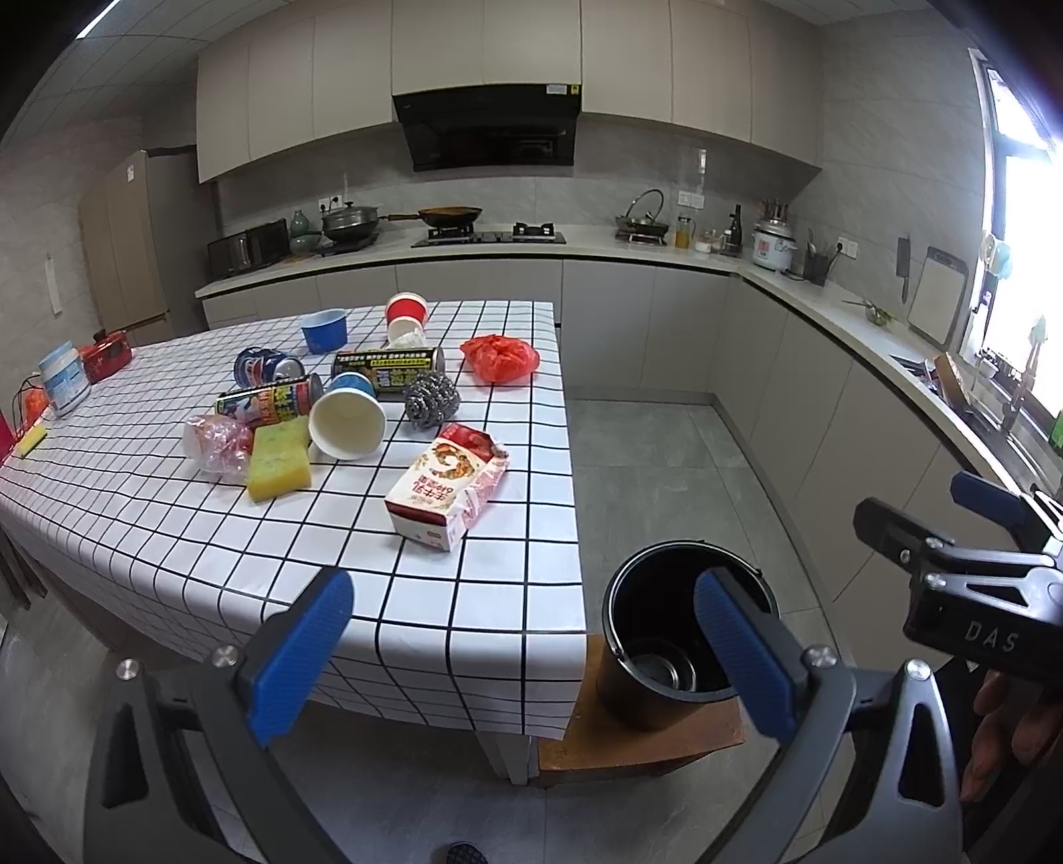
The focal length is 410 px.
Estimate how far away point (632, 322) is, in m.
1.85
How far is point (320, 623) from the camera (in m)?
0.09
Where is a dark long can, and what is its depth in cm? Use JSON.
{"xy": [389, 366], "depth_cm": 43.9}
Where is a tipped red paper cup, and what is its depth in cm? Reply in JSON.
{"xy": [405, 319], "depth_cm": 54.5}
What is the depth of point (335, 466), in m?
0.36
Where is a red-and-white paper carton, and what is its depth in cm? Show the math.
Location: (448, 488)
Edges: (415, 461), (478, 514)
Apparent span = √((478 − 415)² + (514 − 461)²) = 82 px
Real span ≈ 6.5 cm
Depth = focal length × real span ÷ apparent span = 410 × 6.5 ÷ 82 = 32.5 cm
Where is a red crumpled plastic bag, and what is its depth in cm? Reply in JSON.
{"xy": [502, 359], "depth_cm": 45.9}
